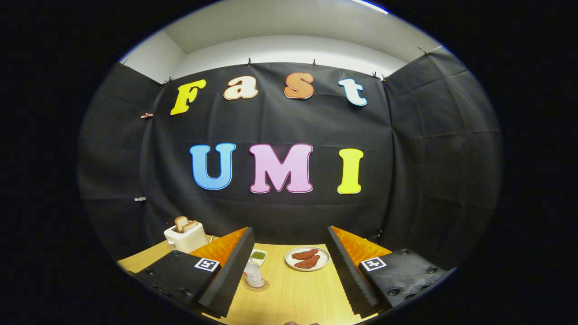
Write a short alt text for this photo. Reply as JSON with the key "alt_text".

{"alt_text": "Fisheye view of a gripper over a wooden table with food on it, in front of a black curtain with colorful letters"}

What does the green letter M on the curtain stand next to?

The M is pink or purple rather than green, and it stands between the U and the I.

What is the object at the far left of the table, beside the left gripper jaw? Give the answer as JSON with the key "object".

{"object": "toaster with bread in it"}

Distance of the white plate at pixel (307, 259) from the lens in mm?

about 528 millimeters

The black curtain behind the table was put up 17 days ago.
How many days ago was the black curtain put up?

17 days ago

